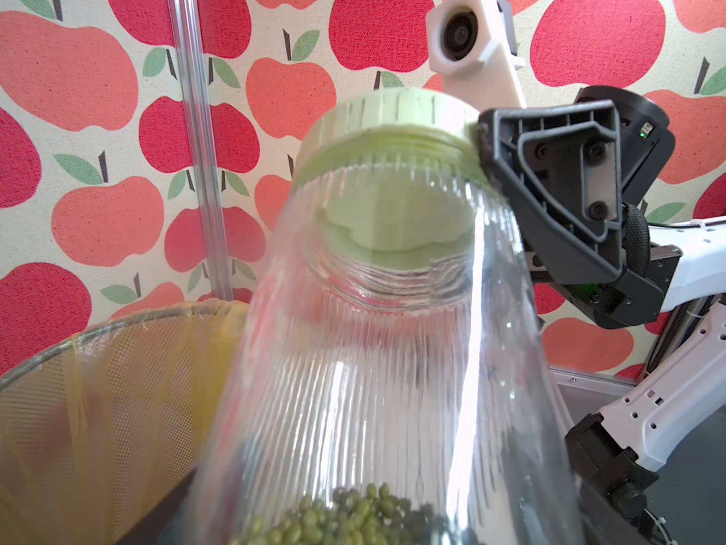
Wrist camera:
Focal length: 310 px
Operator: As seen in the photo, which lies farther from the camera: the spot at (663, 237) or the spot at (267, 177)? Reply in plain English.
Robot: As for the spot at (663, 237) and the spot at (267, 177), the farther away is the spot at (267, 177).
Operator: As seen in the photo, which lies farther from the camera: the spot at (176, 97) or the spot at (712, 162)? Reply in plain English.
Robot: As for the spot at (176, 97) and the spot at (712, 162), the farther away is the spot at (176, 97).
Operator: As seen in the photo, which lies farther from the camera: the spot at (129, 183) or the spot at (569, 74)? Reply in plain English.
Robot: As for the spot at (129, 183) and the spot at (569, 74), the farther away is the spot at (129, 183).
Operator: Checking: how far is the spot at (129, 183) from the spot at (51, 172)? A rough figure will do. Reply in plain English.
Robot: The spot at (129, 183) and the spot at (51, 172) are 12 centimeters apart.
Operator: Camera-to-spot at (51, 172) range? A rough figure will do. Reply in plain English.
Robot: Seen from the camera, the spot at (51, 172) lies at a depth of 45 centimeters.
